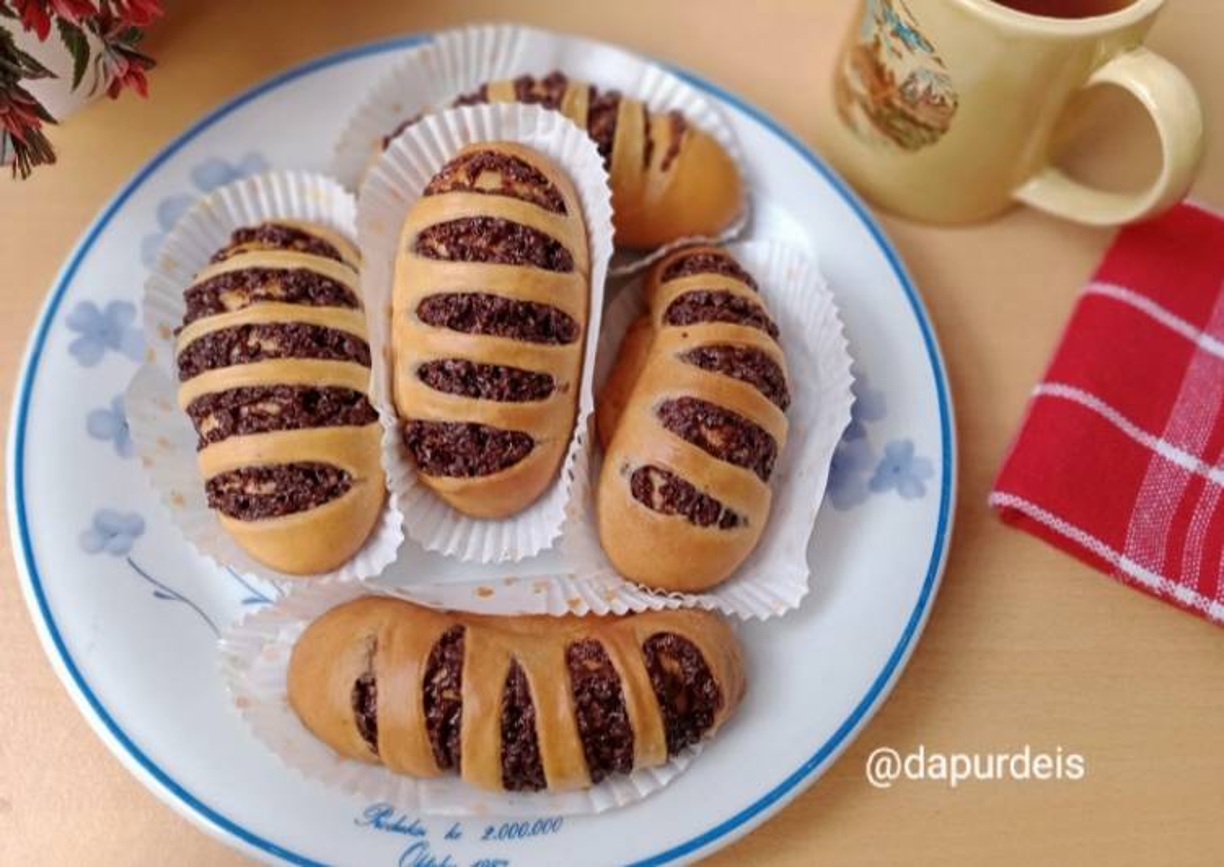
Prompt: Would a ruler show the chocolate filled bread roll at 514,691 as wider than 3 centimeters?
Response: yes

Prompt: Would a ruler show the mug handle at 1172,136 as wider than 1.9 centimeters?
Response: yes

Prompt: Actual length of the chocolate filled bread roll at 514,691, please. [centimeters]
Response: That's around 12 centimeters.

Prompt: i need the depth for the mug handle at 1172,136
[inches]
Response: The camera is 18 inches from the mug handle at 1172,136.

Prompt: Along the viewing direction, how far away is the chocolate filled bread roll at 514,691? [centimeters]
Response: Somewhere near 43 centimeters.

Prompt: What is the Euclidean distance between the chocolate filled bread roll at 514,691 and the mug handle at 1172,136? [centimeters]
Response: Roughly 23 centimeters.

